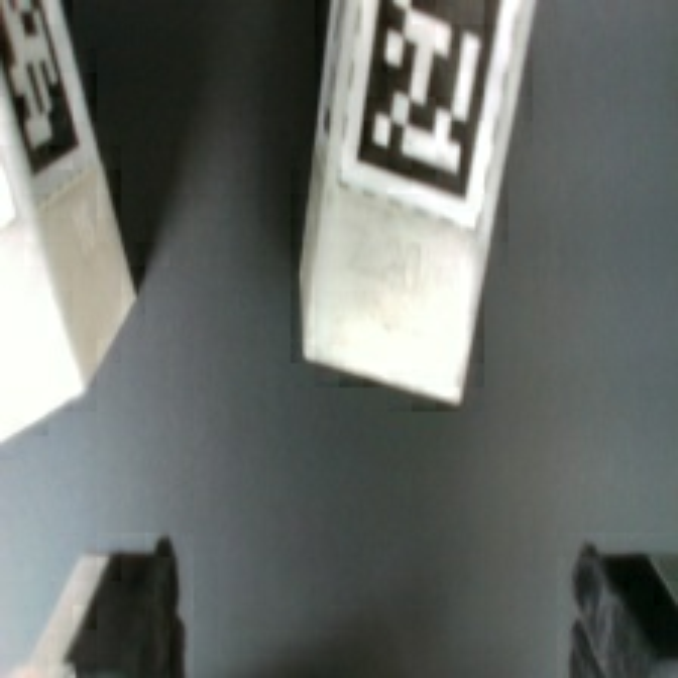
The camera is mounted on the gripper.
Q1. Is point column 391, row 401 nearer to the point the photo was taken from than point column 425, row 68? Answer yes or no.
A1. no

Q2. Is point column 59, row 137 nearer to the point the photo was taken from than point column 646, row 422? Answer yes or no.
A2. yes

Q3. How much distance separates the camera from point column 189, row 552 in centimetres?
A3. 12.2 cm

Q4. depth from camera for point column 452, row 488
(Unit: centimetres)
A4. 12.8 cm

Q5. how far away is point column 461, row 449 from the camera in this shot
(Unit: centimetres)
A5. 12.6 cm

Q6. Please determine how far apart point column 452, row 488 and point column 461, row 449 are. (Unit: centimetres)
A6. 0.7 cm

